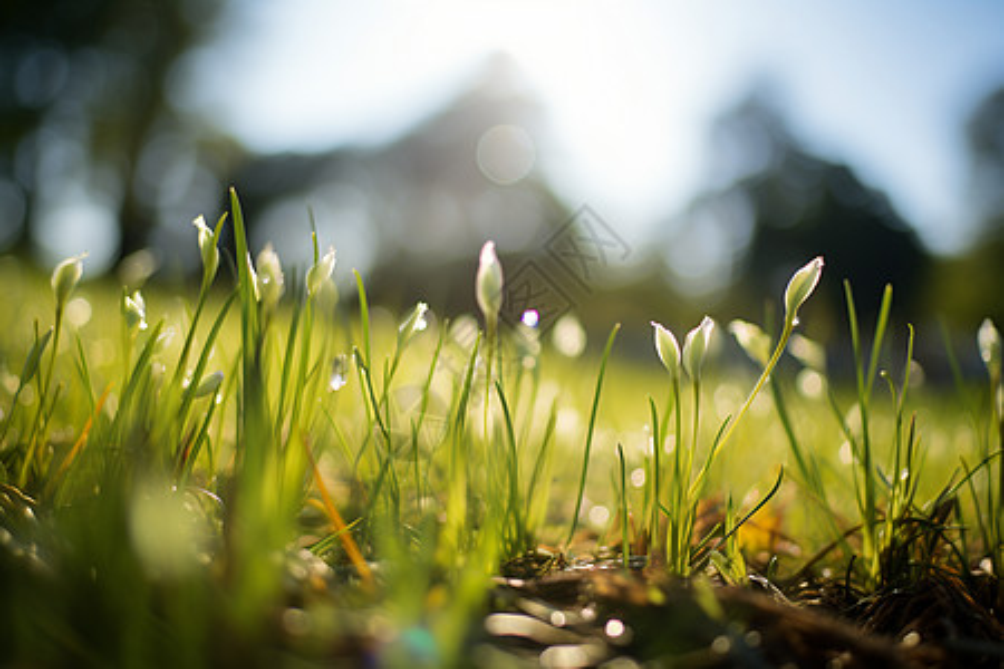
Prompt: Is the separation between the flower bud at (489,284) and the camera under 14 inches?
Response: yes

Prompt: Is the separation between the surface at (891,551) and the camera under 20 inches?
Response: yes

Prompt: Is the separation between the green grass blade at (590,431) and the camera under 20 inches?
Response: yes

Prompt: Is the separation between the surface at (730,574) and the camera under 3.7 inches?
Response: no

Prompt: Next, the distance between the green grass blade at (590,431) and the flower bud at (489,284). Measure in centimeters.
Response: 5.0 centimeters

